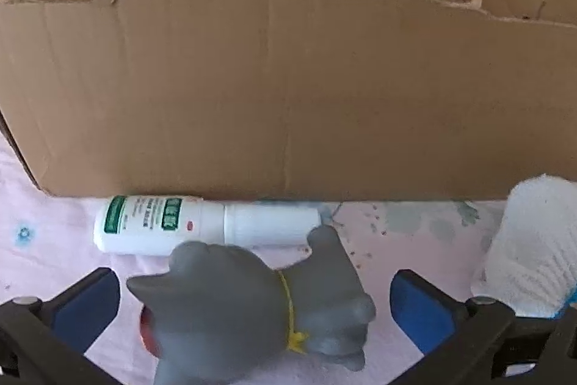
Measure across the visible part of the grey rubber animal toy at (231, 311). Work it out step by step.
Physical size ≈ 6.7 cm
Edges: (140, 324), (366, 293)
Size in the image = sqrt((366 - 140)^2 + (324 - 293)^2) = 228 px
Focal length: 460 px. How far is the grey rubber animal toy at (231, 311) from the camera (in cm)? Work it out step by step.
Depth = focal length * physical size / size in the image = 460 * 6.7 / 228 = 13.5 cm
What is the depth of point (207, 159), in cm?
18.3
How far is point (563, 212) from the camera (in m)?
0.146
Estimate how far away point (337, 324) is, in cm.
12.6
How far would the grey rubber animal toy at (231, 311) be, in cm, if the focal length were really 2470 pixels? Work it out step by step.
Depth = focal length * physical size / size in the image = 2470 * 6.7 / 228 = 72.6 cm
